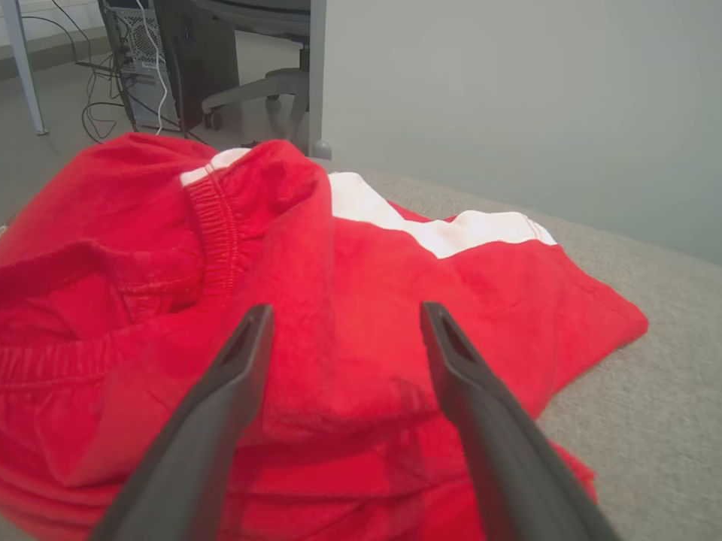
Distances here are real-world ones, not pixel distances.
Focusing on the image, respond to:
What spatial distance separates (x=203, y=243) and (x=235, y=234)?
0.054 feet

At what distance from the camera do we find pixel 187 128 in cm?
117.9

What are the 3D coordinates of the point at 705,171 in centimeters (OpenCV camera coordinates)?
(46.3, -13.3, 48.9)

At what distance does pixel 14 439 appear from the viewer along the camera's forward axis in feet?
0.387

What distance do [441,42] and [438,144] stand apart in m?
0.152

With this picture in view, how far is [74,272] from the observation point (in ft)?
0.519

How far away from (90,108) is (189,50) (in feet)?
2.509

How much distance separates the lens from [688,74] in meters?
0.436

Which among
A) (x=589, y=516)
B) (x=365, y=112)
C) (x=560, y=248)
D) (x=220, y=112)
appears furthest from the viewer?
(x=220, y=112)

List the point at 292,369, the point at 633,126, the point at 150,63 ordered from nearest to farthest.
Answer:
1. the point at 292,369
2. the point at 633,126
3. the point at 150,63

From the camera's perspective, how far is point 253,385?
0.083 m

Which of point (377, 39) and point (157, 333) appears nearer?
point (157, 333)

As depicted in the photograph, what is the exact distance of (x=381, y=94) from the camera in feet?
1.973

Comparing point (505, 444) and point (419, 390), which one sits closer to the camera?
point (505, 444)

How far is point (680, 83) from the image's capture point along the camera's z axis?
0.445 m

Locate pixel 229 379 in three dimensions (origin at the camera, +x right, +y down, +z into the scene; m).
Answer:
(-0.027, 0.023, 0.077)

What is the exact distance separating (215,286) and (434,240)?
144 mm

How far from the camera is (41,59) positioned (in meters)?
1.657

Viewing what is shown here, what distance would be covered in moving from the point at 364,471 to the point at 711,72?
0.602 m

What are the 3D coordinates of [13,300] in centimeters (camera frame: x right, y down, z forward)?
(-15.1, 1.3, 15.3)

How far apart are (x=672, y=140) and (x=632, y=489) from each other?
52.0 cm

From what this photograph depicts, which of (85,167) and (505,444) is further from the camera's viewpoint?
(85,167)

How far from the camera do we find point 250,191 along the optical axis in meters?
0.170
